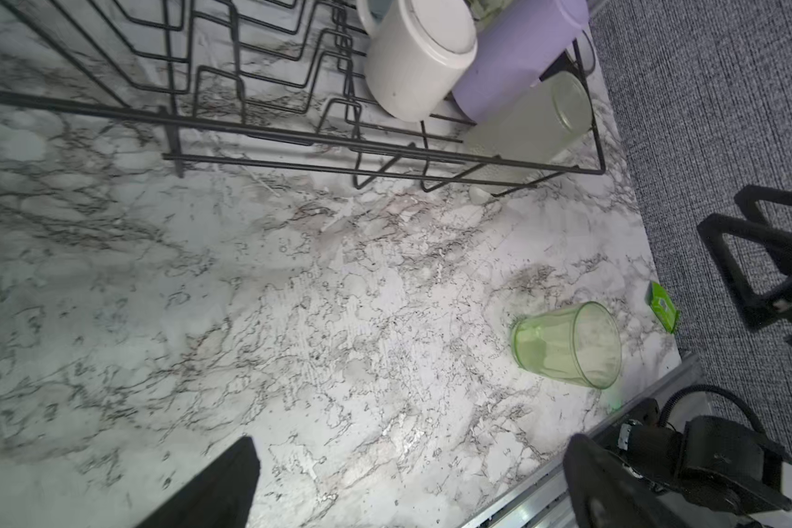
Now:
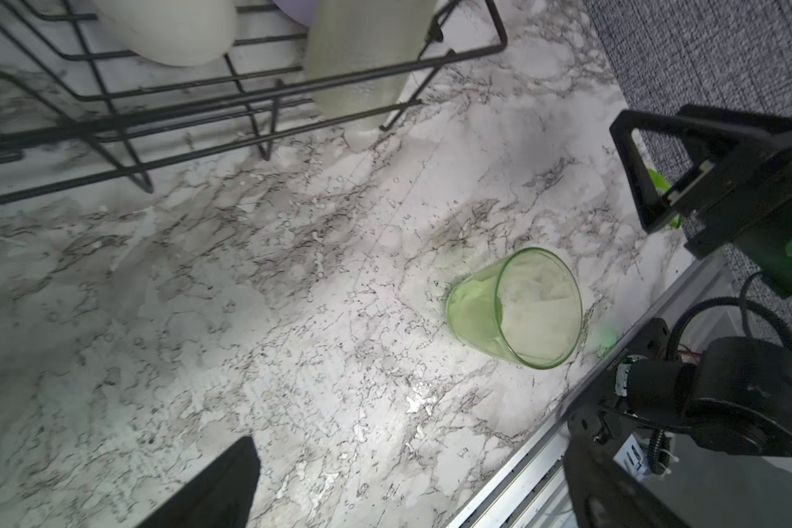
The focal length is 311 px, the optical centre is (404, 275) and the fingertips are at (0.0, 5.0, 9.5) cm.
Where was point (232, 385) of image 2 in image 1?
[372, 338]
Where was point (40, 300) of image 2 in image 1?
[279, 235]
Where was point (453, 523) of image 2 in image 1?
[491, 508]
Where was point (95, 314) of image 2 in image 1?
[305, 256]
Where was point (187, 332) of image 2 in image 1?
[354, 289]
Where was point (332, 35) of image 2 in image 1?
[498, 133]
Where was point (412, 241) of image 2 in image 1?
[498, 278]
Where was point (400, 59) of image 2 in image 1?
[536, 160]
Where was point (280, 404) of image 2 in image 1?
[398, 363]
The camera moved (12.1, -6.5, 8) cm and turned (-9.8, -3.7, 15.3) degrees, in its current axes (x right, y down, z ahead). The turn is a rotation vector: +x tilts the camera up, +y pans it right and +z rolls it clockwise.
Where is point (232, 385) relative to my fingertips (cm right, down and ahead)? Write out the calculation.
Same point in image 1: (372, 338)
Lens distortion: small
With the camera's turn undone = (372, 338) rotated by (9.8, 3.7, -15.3) degrees = (403, 288)
Shift in x = 403 - 232 = 171 px
Pixels from centre = 403 - 404 = -1 px
Depth = (focal length * move right - pixels from centre * move ahead) / shift = (311 * 12.1 - (-1) * 8) / 171 = (3763.1 - (-8)) / 171 = 3771.1 / 171 = 22.1 cm
Right of the camera ≈ -12.4 cm
Down from the camera ≈ 7.3 cm
From the fingertips = (right, down, depth) - fingertips = (-12.4, 7.3, 22.1) - (0.0, 5.0, 9.5) = (-12.4, 2.3, 12.6) cm
Between the fingers? no
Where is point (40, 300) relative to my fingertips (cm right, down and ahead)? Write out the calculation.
Same point in image 1: (279, 235)
Lens distortion: small
With the camera's turn undone = (279, 235) rotated by (9.8, 3.7, -15.3) degrees = (285, 214)
Shift in x = 285 - 40 = 245 px
Pixels from centre = 285 - 404 = -119 px
Depth = (focal length * move right - pixels from centre * move ahead) / shift = (311 * 12.1 - (-119) * 8) / 245 = (3763.1 - (-952)) / 245 = 4715.1 / 245 = 19.2 cm
Right of the camera ≈ -22.6 cm
Down from the camera ≈ 1.4 cm
From the fingertips = (right, down, depth) - fingertips = (-22.6, 1.4, 19.2) - (0.0, 5.0, 9.5) = (-22.6, -3.6, 9.7) cm
Between the fingers? no
